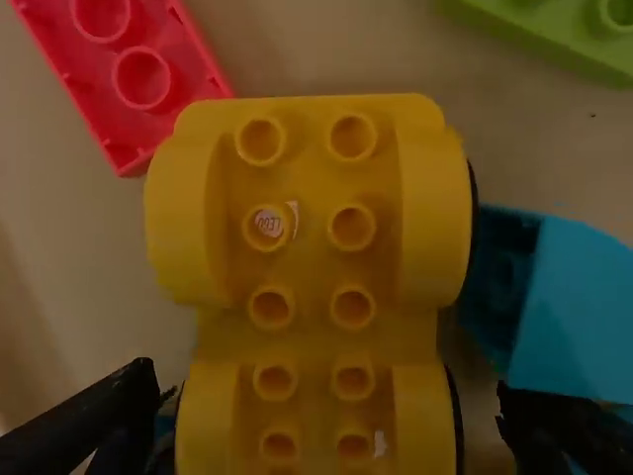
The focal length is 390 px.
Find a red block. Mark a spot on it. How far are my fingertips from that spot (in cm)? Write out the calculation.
Where the fingertips would meet: pixel (326, 381), depth ≈ 9.5 cm
Red block: pixel (133, 61), depth ≈ 8.7 cm
Ahead = object depth - fingertip depth = 8.7 - 9.5 = -0.8 cm
Right of the fingertips ≈ -4.4 cm
Down from the fingertips ≈ -7.5 cm
Straight-line distance = √(ahead² + right² + down²) = √((-0.8)² + (-4.4)² + (-7.5)²) = 8.7 cm
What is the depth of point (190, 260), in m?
0.068
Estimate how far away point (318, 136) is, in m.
0.073
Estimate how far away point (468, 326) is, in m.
0.092
